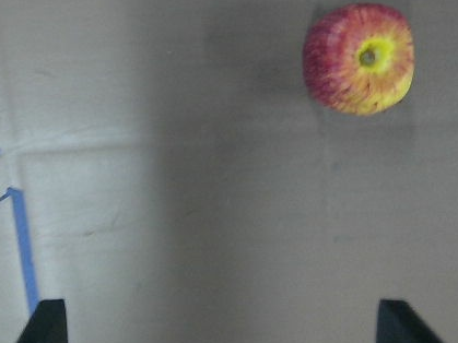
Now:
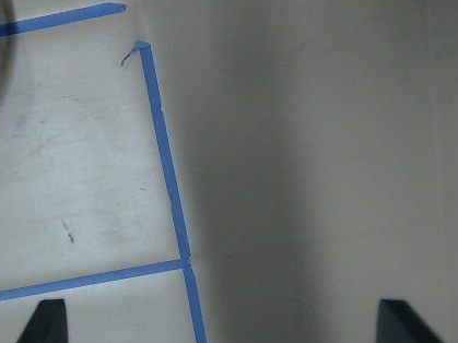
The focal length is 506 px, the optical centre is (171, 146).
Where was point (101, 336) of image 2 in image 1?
out of view
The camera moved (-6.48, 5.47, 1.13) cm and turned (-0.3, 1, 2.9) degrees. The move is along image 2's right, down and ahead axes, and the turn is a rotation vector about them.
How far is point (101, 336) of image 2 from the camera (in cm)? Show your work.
In image 1: out of view, so can't triangulate
Depth by eye ≈ 48.1 cm
